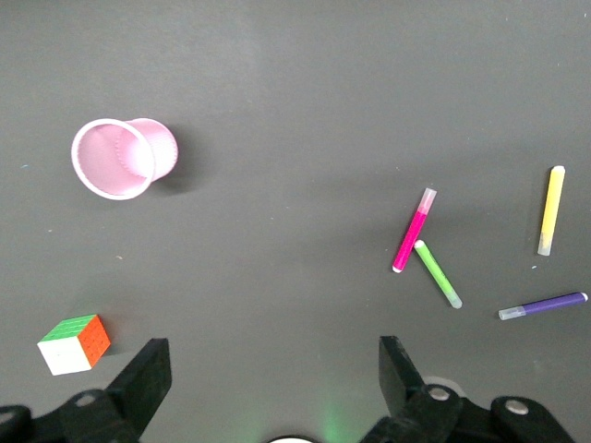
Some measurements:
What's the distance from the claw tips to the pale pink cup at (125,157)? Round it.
42 cm.
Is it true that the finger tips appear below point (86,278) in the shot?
Yes.
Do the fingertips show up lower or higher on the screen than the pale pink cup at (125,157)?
Lower.
